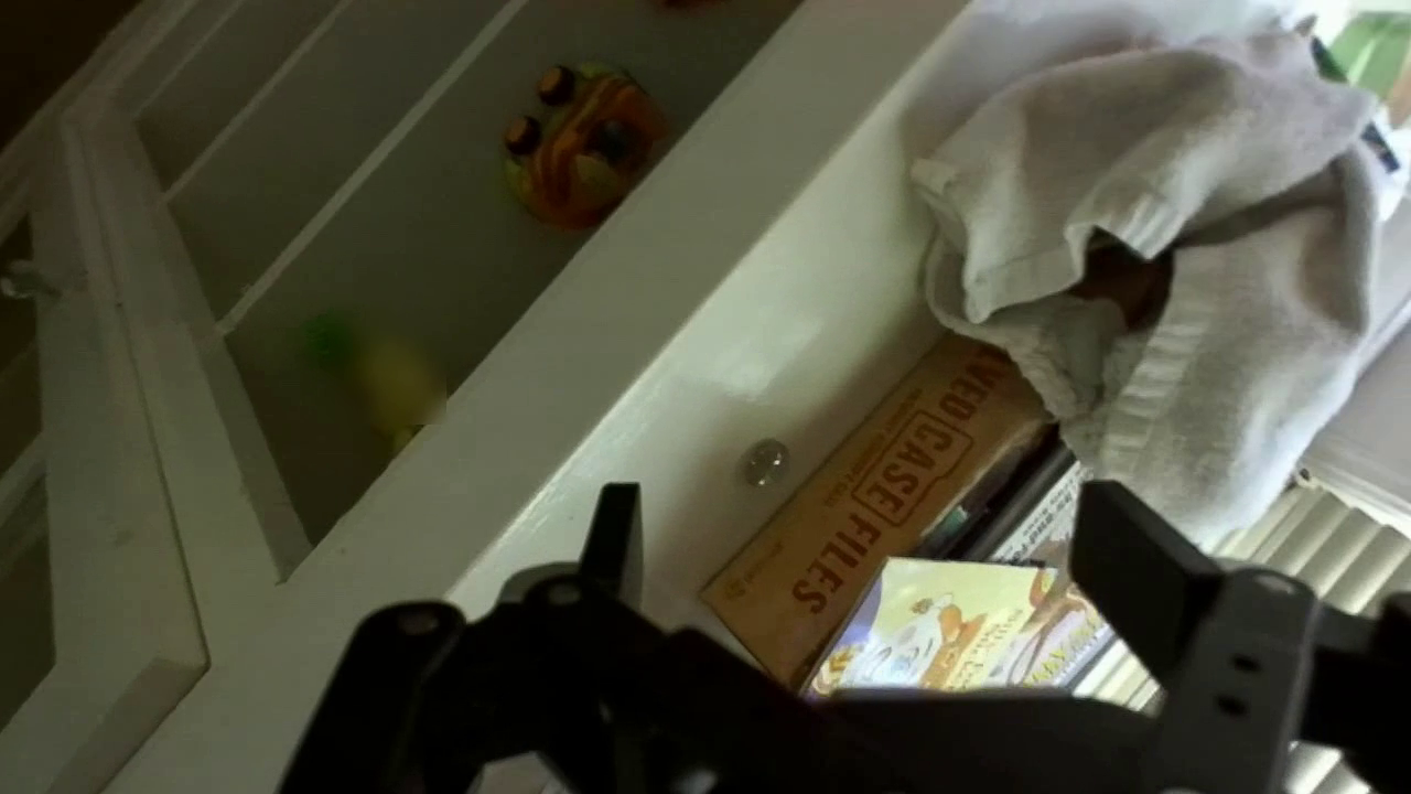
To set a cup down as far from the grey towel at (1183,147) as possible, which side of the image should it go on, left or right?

left

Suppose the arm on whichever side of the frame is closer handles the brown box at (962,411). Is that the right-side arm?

yes

